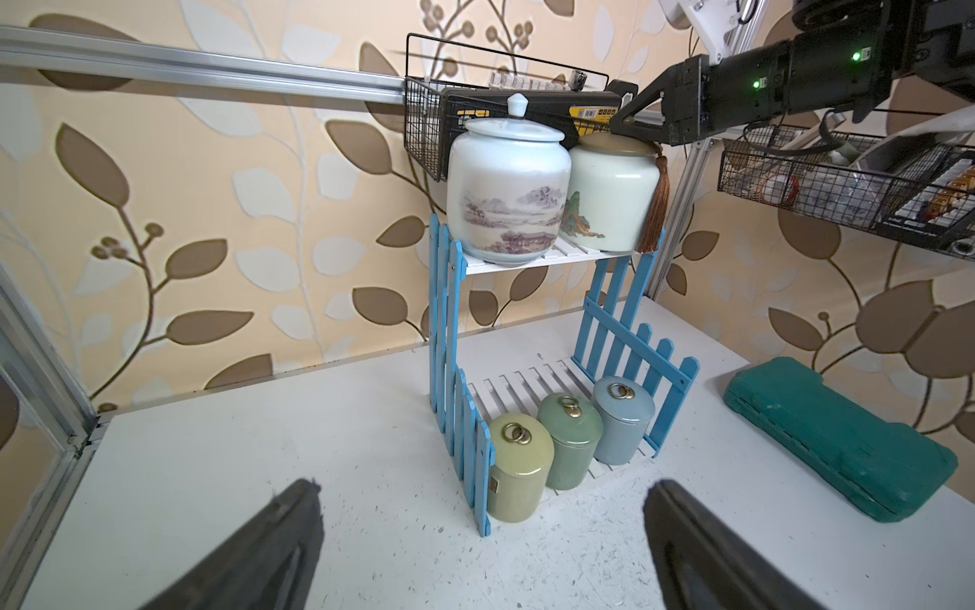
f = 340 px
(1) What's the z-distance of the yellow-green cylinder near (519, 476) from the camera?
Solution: 35.2 centimeters
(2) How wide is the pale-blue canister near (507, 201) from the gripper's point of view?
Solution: 11.3 centimeters
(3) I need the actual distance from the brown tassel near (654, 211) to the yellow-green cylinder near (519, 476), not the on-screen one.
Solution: 31.3 centimeters
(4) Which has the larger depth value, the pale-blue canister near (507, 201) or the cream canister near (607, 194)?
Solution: the cream canister
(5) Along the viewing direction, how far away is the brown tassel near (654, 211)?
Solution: 39.4 centimeters
